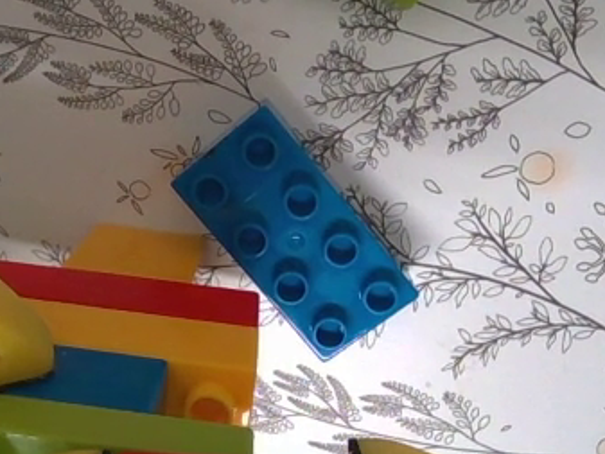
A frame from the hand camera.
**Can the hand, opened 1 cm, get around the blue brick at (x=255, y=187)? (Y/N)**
N

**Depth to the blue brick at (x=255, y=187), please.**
About 17.6 cm

